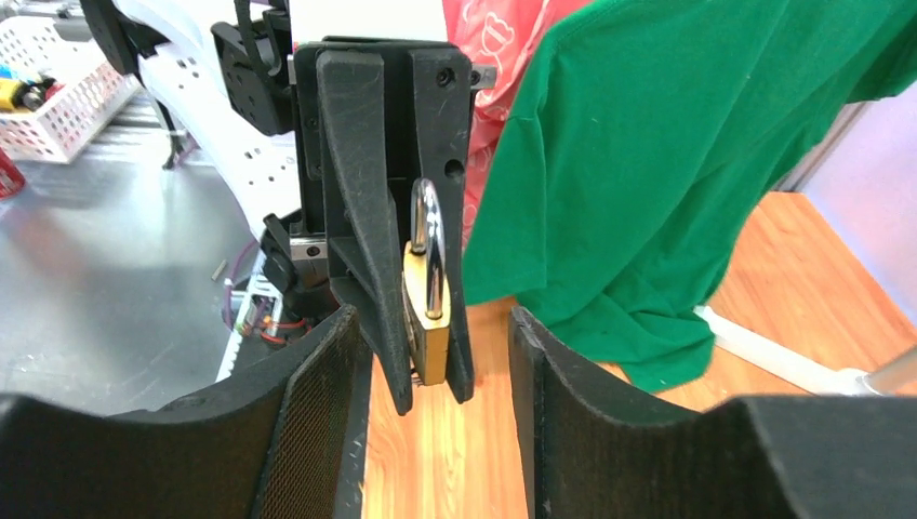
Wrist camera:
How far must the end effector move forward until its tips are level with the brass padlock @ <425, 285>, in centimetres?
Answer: 1.0
